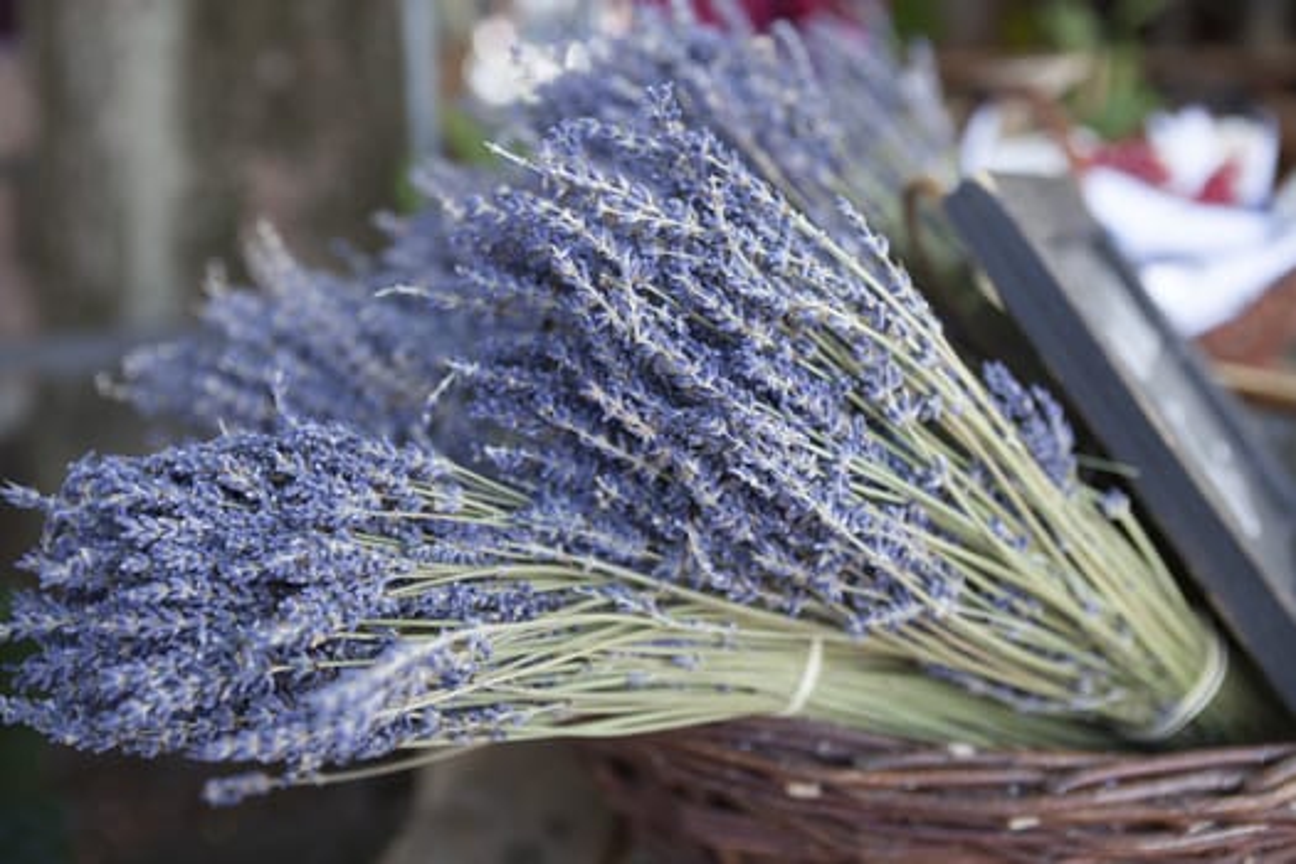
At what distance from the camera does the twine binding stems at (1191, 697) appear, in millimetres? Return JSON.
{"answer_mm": 670}
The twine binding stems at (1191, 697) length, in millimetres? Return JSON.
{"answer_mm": 41}
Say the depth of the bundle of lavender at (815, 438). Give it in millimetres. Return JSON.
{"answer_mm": 600}
